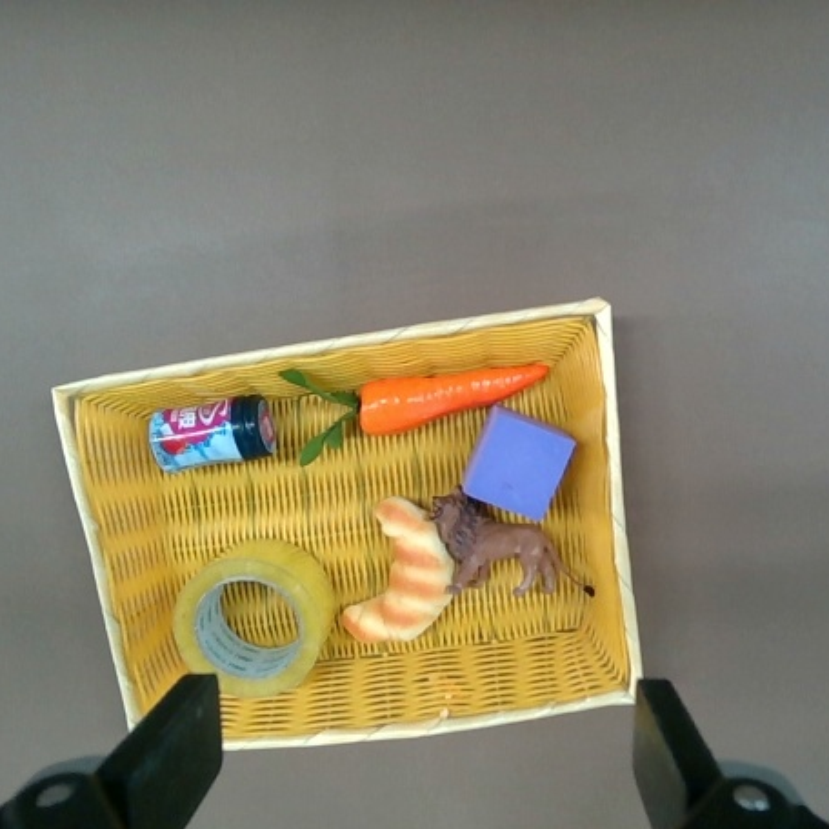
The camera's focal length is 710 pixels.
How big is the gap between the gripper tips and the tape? 42.4 cm
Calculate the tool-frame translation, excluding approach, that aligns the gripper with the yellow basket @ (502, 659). right 3.1 cm, then down 15.3 cm
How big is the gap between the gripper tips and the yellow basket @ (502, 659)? 39.6 cm
